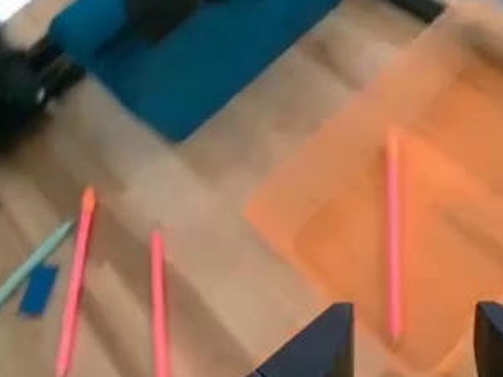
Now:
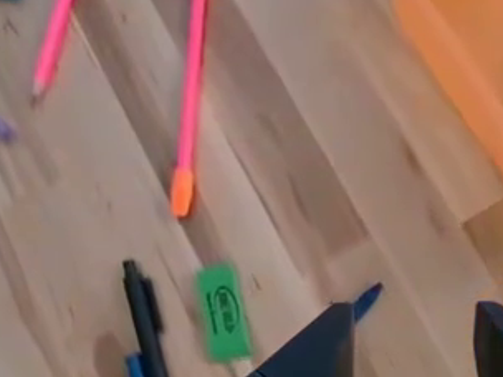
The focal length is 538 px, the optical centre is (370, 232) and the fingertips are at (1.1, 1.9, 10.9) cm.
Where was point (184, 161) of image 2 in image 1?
out of view
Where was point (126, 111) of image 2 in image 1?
[120, 374]
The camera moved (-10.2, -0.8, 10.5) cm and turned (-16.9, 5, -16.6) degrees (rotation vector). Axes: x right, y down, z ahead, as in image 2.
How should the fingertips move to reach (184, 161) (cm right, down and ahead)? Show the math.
Match in image 1: out of view, so can't triangulate
Estimated depth ≈ 29.5 cm
Right of the camera = (x - centre x) * depth / focal length = (184 - 370) * 29.5 / 538 = -10.2 cm
Down from the camera = (y - centre y) * depth / focal length = (161 - 232) * 29.5 / 538 = -3.9 cm
From the fingertips = (right, down, depth) - fingertips = (-10.2, -3.9, 29.5) - (1.1, 1.9, 10.9) = (-11.3, -5.8, 18.6) cm
Between the fingers? no
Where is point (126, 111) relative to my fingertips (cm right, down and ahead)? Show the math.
Match in image 1: (120, 374)
Lens distortion: small
With the camera's turn undone = (120, 374) rotated by (16.9, -5, 16.6) degrees = (56, 131)
Shift in x = 56 - 126 = -70 px
Pixels from centre = 56 - 370 = -314 px
Depth = (focal length * move right - pixels from centre * move ahead) / shift = (538 * (-10.2) - (-314) * 10.5) / (-70) = (-5487.6 - (-3297)) / (-70) = -2190.6 / (-70) = 31.3 cm
Right of the camera = (x - centre x) * depth / focal length = (126 - 370) * 31.3 / 538 = -14.2 cm
Down from the camera = (y - centre y) * depth / focal length = (111 - 232) * 31.3 / 538 = -7.0 cm
From the fingertips = (right, down, depth) - fingertips = (-14.2, -7.0, 31.3) - (1.1, 1.9, 10.9) = (-15.3, -8.9, 20.4) cm
Between the fingers? no
